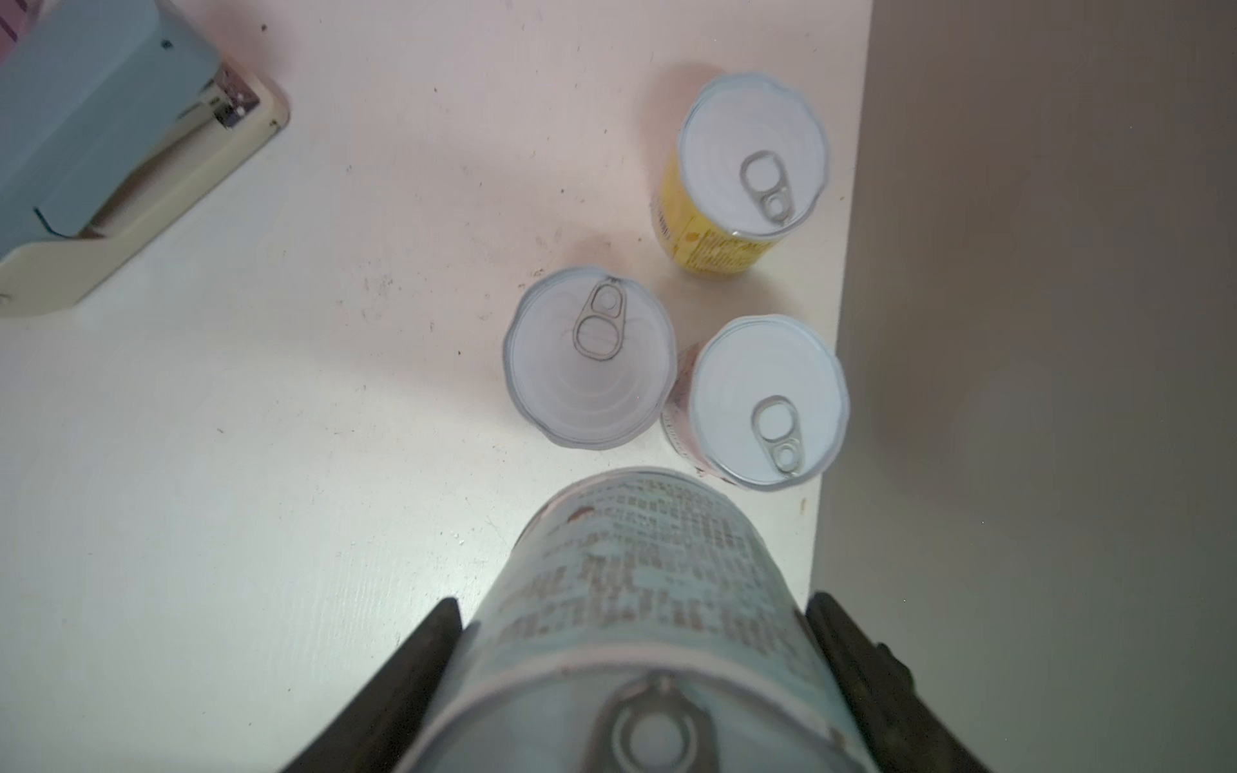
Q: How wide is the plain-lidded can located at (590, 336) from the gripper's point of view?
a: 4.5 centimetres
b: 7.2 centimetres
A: b
